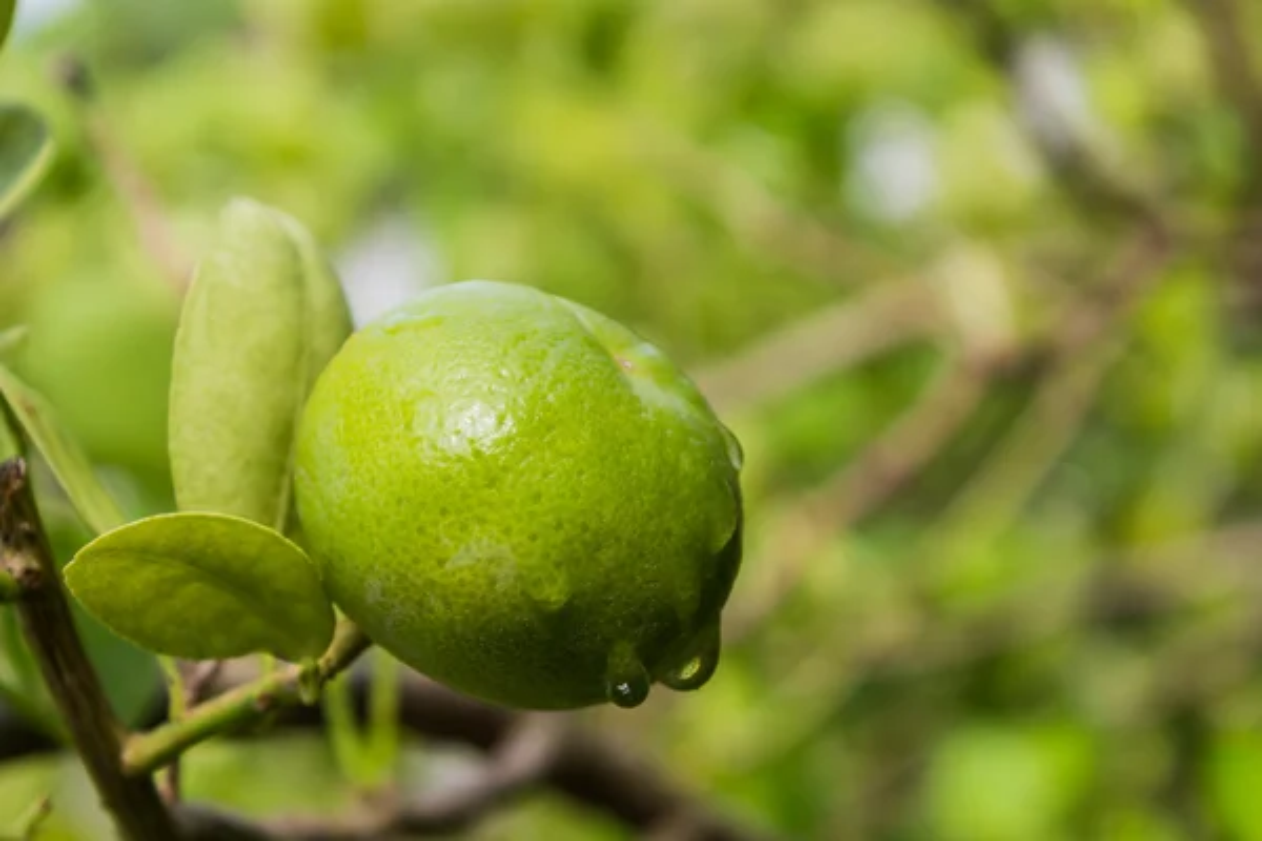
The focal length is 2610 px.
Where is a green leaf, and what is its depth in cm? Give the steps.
Location: (251, 364)
Opposite edges: (221, 511), (276, 213)
Size in pixels = sqrt((276 - 221)**2 + (511 - 213)**2) = 303 px
True size ~ 3.3 cm
Depth = focal length * true size / size in pixels = 2610 * 3.3 / 303 = 28.4 cm
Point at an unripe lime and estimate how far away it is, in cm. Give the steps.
Location: (522, 501)
Opposite edges: (329, 366), (716, 636)
Size in pixels = sqrt((716 - 329)**2 + (636 - 366)**2) = 472 px
True size ~ 4.8 cm
Depth = focal length * true size / size in pixels = 2610 * 4.8 / 472 = 26.5 cm
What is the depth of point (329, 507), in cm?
27.1
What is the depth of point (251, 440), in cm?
28.4
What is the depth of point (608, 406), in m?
0.264
